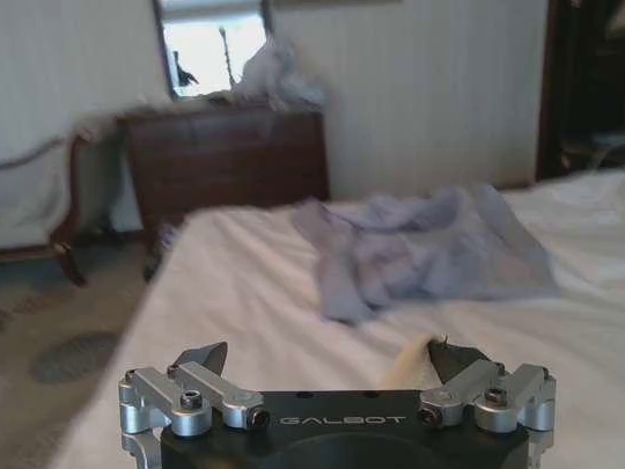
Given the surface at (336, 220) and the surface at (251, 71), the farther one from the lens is the surface at (251, 71).
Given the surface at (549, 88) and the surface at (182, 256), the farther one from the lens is the surface at (549, 88).
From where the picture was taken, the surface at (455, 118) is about 3.2 m away.
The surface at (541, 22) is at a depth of 3.0 m.
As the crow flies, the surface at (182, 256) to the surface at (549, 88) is 3.0 m.
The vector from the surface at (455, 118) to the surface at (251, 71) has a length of 1.5 m.
